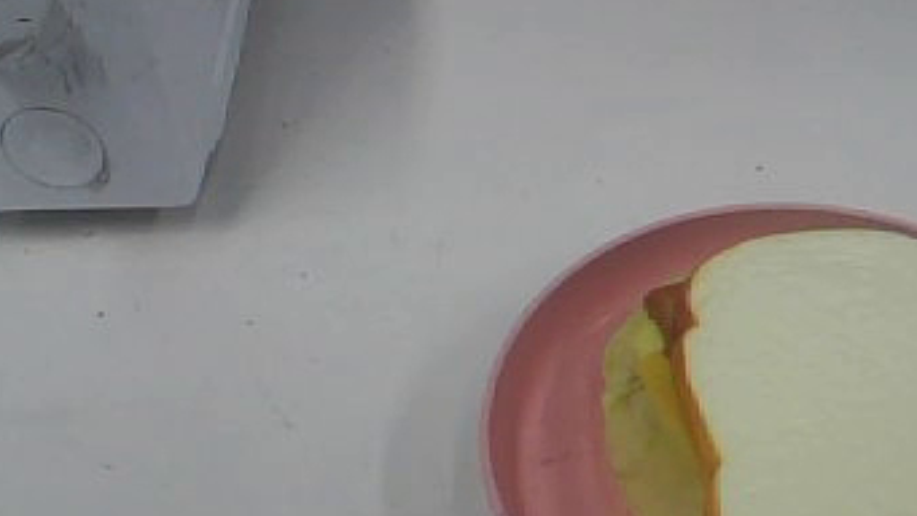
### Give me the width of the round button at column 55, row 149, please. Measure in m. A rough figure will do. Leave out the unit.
0.04

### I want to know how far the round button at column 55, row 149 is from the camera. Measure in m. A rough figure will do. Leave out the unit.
0.49

